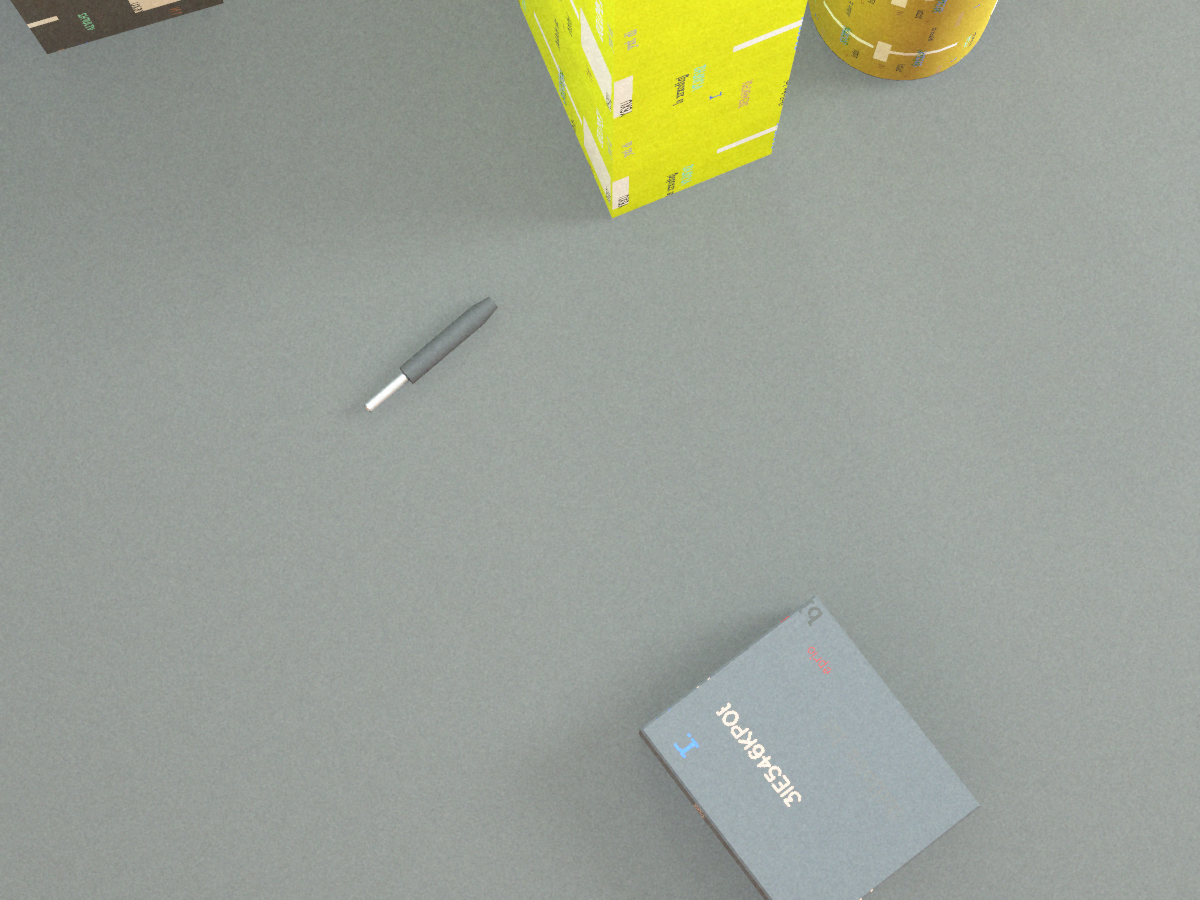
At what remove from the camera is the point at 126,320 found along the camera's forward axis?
0.817 m

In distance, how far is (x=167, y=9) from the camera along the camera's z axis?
82.7 centimetres

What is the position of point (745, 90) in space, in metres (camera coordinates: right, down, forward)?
(0.046, -0.114, 0.740)

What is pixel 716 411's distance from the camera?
81.1 cm

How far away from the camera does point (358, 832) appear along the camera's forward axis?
0.786 meters

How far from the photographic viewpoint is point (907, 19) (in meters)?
0.769

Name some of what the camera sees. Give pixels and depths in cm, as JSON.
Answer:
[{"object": "plug", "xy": [436, 350], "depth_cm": 80.7}]

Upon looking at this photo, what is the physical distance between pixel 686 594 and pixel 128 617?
0.629 ft

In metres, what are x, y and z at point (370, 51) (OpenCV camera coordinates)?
(-0.082, -0.143, 0.834)

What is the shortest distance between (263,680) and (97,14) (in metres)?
0.240

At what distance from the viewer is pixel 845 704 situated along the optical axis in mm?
765

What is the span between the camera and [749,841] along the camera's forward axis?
29.80 inches

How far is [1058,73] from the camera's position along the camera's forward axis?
2.731 ft

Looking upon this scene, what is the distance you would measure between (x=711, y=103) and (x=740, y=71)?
22 mm

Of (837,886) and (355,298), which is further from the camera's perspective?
(355,298)

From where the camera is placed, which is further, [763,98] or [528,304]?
[528,304]

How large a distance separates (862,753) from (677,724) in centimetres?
6.1
